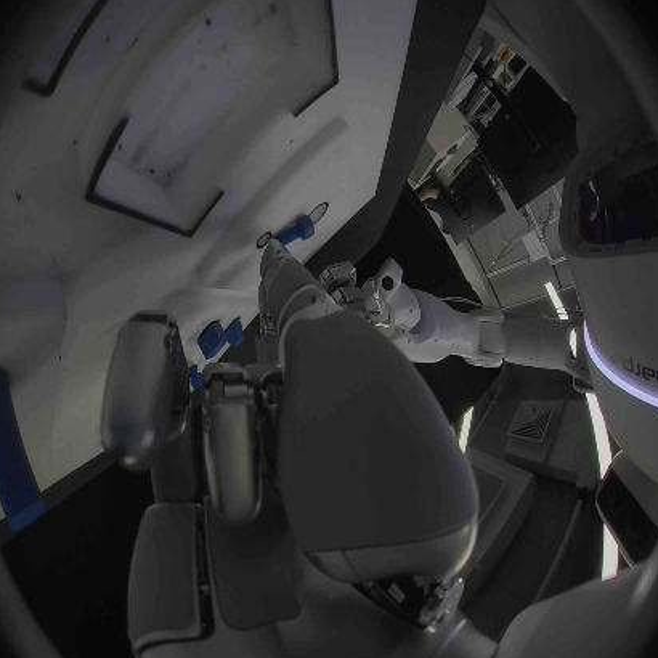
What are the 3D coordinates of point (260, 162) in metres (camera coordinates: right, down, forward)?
(-0.032, -0.065, 0.089)

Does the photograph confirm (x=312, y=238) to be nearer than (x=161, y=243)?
No

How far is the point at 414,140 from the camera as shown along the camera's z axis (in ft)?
0.659

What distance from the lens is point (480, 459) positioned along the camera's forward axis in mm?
2132

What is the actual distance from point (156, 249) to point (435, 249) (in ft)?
4.980

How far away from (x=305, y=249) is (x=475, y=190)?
167.5 cm

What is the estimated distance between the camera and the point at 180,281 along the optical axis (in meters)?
0.103

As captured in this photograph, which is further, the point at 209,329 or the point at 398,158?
the point at 398,158

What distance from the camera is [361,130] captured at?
0.122m

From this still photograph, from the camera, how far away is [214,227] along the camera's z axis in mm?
98

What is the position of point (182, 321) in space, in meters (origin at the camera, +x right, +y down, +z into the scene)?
(-0.103, -0.005, 0.129)

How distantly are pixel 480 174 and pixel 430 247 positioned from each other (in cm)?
60.4

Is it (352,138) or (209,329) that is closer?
(352,138)

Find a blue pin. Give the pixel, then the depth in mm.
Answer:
(296, 230), 146 mm

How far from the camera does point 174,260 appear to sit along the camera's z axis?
89 millimetres

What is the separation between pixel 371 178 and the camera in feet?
0.669

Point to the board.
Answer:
(31, 264)

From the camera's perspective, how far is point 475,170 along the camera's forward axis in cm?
118.5

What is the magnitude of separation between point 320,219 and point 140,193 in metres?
0.148
